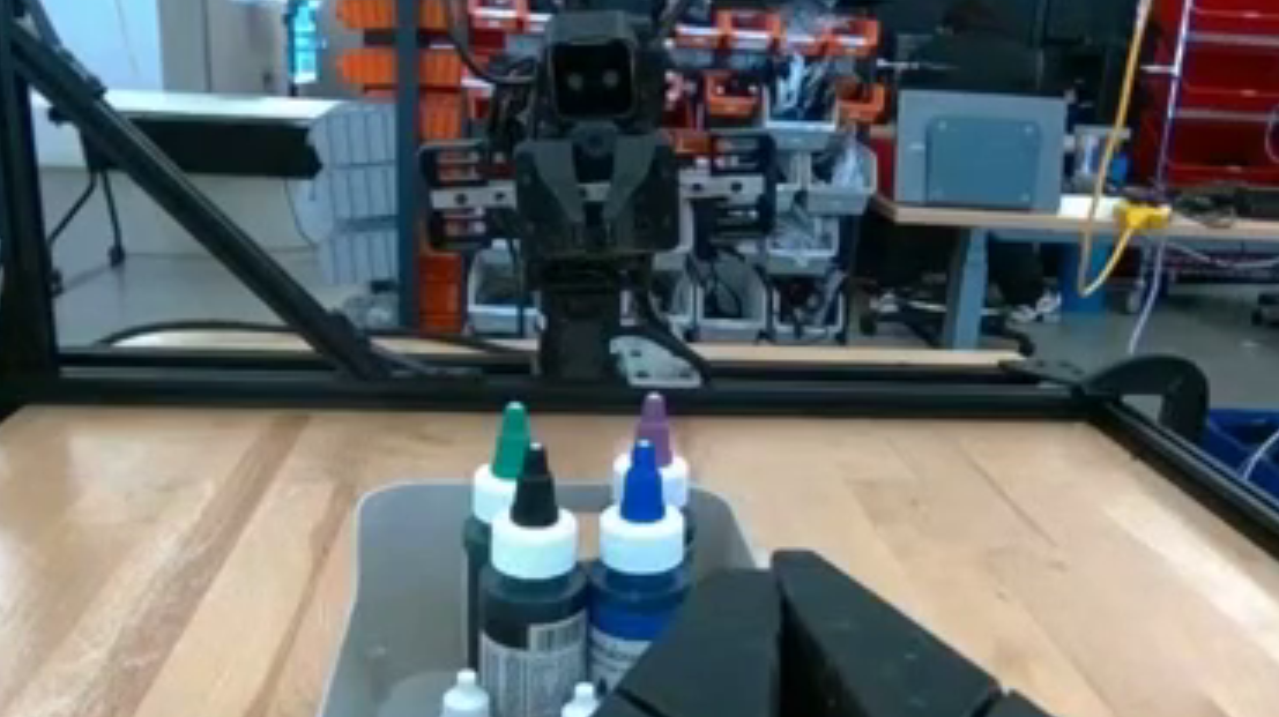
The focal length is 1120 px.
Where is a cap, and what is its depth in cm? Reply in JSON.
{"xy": [535, 535], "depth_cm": 34.6}
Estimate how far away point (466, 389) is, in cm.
74.1
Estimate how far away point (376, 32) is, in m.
2.627
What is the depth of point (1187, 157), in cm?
387.0
